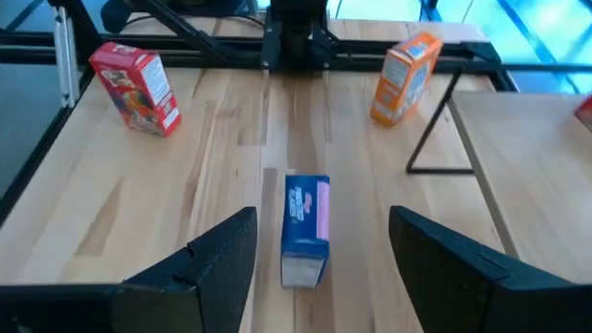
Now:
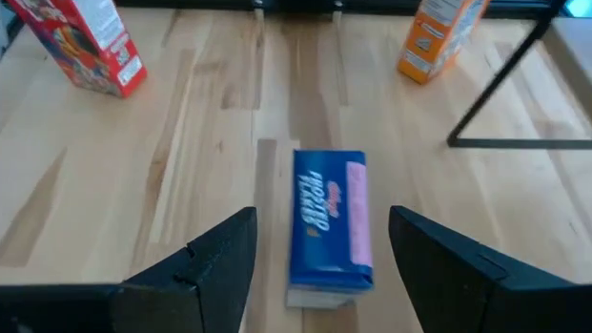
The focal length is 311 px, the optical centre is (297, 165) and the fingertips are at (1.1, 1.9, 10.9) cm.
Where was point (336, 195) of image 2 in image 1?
[309, 200]
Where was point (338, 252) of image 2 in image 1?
[309, 232]
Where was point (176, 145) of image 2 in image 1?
[204, 172]
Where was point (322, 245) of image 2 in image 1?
[299, 228]
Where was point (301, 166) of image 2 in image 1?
[290, 184]
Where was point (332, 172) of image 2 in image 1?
[309, 188]
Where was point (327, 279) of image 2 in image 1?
[303, 249]
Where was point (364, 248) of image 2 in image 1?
[324, 230]
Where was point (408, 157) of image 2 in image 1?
[376, 181]
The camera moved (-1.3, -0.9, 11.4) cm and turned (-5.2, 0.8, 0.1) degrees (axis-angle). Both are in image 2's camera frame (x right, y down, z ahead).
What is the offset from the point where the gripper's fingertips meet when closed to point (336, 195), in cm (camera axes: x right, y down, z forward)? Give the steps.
In image 1: (309, 200)
Lens distortion: small
With the camera's turn undone = (309, 200) rotated by (5.2, -0.8, -0.1) degrees = (305, 172)
Parallax in x = 305 - 336 = -31 px
Pixels from centre = 305 - 297 = 8 px
Depth = (focal length × move right - pixels from centre × move ahead) / parallax = (311 × (-1.3) - 8 × 11.4) / (-31) = (-404.3 - 91.2) / (-31) = -495.5 / (-31) = 16.0 cm
Right of the camera = (x - centre x) × depth / focal length = (336 - 297) × 16.0 / 311 = 2.0 cm
Down from the camera = (y - centre y) × depth / focal length = (195 - 165) × 16.0 / 311 = 1.5 cm
From the fingertips = (right, down, depth) - fingertips = (2.0, 1.5, 16.0) - (1.1, 1.9, 10.9) = (0.9, -0.4, 5.1) cm
Would closing now pinch that exact spot? no
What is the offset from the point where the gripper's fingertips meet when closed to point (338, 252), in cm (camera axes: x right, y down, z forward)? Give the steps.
In image 1: (309, 232)
Lens distortion: small
With the camera's turn undone = (309, 232) rotated by (5.2, -0.8, -0.1) degrees = (305, 203)
Parallax in y = 203 - 252 = -49 px
Pixels from centre = 203 - 165 = 38 px
Depth = (focal length × move down - pixels from centre × move ahead) / parallax = (311 × (-0.9) - 38 × 11.4) / (-49) = (-279.9 - 433.2) / (-49) = -713.1 / (-49) = 14.6 cm
Right of the camera = (x - centre x) × depth / focal length = (338 - 297) × 14.6 / 311 = 1.9 cm
Down from the camera = (y - centre y) × depth / focal length = (252 - 165) × 14.6 / 311 = 4.1 cm
From the fingertips = (right, down, depth) - fingertips = (1.9, 4.1, 14.6) - (1.1, 1.9, 10.9) = (0.8, 2.2, 3.7) cm
Would closing now pinch that exact spot? no
